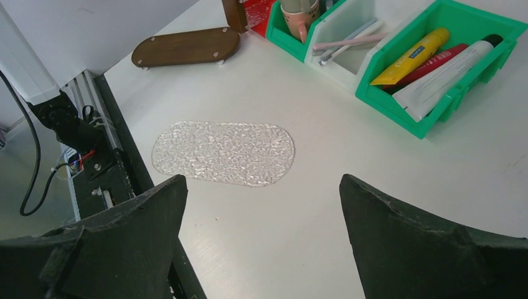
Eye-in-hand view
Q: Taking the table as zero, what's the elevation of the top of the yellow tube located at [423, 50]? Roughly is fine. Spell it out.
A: Sixty-four millimetres.
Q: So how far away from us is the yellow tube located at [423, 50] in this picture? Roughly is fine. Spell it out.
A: Three hundred ninety-two millimetres.
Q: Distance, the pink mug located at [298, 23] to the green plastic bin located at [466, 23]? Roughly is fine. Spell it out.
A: Two hundred fifty-three millimetres.
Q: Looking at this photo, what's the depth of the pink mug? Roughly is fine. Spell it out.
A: Four hundred seventy-eight millimetres.
